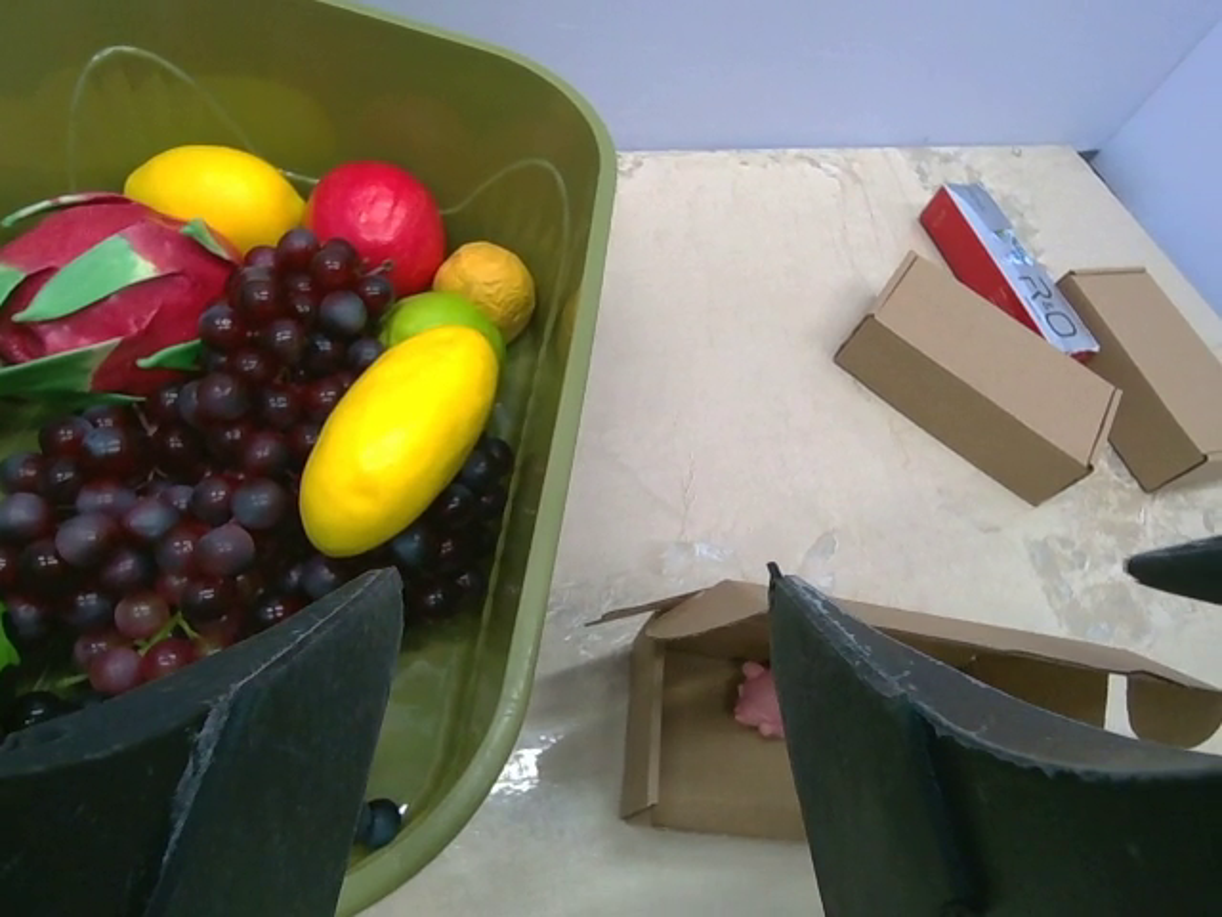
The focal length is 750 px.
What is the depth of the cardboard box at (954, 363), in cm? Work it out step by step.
Real span ≈ 17.9 cm
Edge pixels: (873, 307), (1094, 460)
Apparent span = √((1094 - 873)² + (460 - 307)²) = 269 px
Distance = focal length · real span / apparent span = 750 · 17.9 / 269 = 49.9 cm
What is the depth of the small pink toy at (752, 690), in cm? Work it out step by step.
Real span ≈ 3.4 cm
Edge pixels: (747, 664), (760, 731)
Apparent span = √((760 - 747)² + (731 - 664)²) = 68 px
Distance = focal length · real span / apparent span = 750 · 3.4 / 68 = 37.5 cm
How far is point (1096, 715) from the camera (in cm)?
36.6
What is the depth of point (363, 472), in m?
0.27
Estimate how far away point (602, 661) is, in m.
0.40
